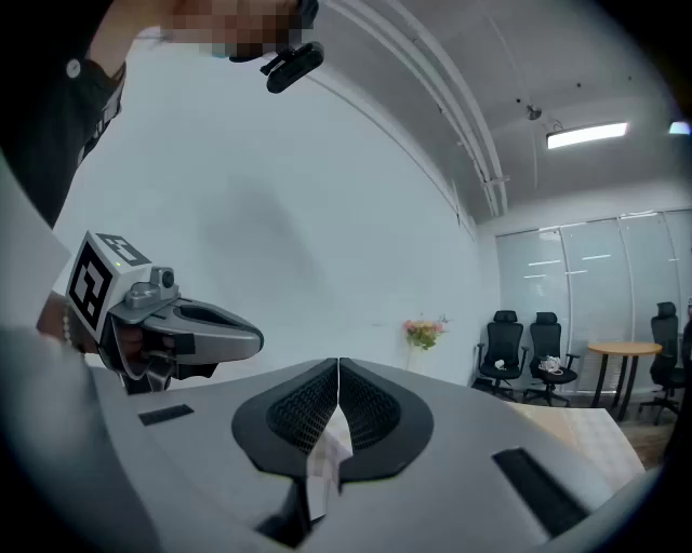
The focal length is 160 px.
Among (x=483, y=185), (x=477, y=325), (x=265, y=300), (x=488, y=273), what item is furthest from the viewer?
(x=488, y=273)

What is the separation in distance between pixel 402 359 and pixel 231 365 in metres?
0.672

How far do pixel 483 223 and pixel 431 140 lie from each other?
1727 millimetres

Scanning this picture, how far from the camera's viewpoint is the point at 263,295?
0.356m

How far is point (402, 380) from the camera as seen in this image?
0.072 metres

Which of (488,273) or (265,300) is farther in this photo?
(488,273)

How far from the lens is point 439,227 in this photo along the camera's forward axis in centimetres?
110.1

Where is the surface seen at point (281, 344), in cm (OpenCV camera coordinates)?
(-15.9, 16.9, 37.1)

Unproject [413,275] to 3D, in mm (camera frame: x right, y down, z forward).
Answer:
(338, 2, 784)

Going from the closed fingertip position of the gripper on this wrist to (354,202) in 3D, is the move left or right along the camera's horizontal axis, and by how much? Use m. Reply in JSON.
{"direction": "right", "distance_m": 0.036}

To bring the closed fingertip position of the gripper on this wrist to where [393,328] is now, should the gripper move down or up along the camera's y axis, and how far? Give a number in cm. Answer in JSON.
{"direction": "down", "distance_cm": 17.0}

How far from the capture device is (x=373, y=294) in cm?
59.0

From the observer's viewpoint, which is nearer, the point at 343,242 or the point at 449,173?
the point at 343,242

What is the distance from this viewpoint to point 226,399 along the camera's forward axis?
0.045 m

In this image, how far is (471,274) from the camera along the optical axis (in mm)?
1698

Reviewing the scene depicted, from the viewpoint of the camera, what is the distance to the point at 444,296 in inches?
41.28

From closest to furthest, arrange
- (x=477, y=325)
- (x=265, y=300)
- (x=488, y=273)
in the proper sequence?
(x=265, y=300), (x=477, y=325), (x=488, y=273)

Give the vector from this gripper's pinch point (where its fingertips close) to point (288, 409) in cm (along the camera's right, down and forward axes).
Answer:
(-1.8, 0.5, -5.0)

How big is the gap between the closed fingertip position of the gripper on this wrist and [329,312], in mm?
367

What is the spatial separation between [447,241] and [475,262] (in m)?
1.181

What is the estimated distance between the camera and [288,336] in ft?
1.258

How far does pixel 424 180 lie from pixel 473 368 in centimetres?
243.1

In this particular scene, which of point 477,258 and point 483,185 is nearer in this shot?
point 483,185

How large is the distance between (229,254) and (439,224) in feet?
4.232

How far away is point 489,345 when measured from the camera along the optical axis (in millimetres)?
1778

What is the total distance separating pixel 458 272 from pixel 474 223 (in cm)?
166.3

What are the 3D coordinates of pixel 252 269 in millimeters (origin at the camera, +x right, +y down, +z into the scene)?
(-214, -14, 344)
